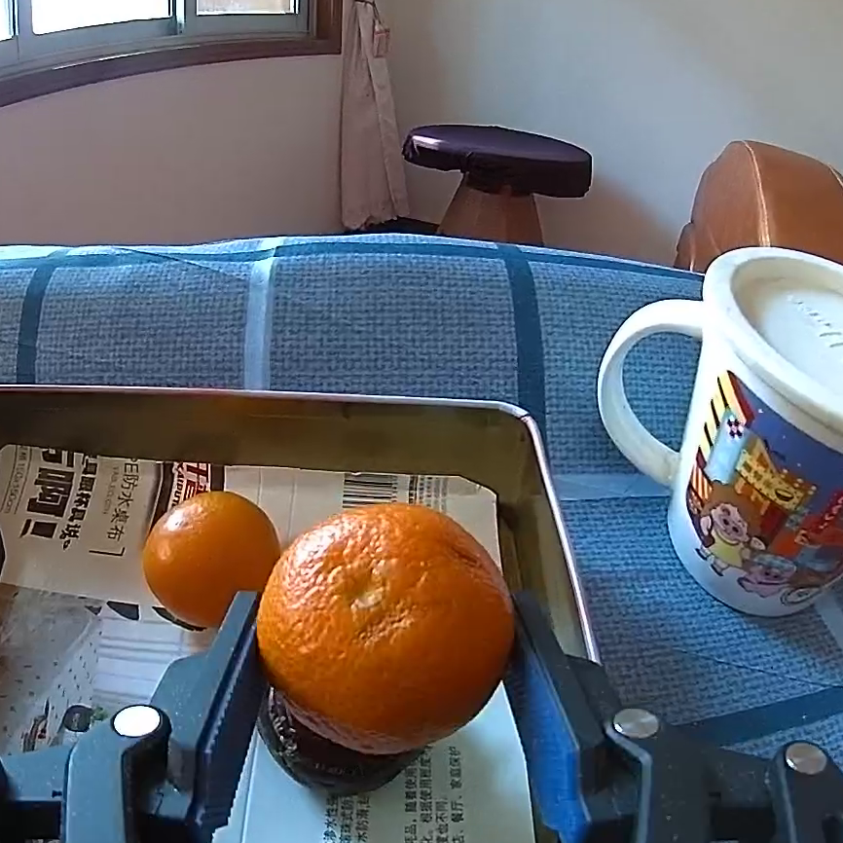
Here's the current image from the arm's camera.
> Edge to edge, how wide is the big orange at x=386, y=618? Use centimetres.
4 cm.
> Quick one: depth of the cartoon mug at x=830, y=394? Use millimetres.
114 mm.
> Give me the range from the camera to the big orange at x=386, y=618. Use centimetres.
9 cm.
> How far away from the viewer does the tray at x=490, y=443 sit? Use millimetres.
189 mm.
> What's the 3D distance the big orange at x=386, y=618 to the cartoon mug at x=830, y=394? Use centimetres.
12 cm.
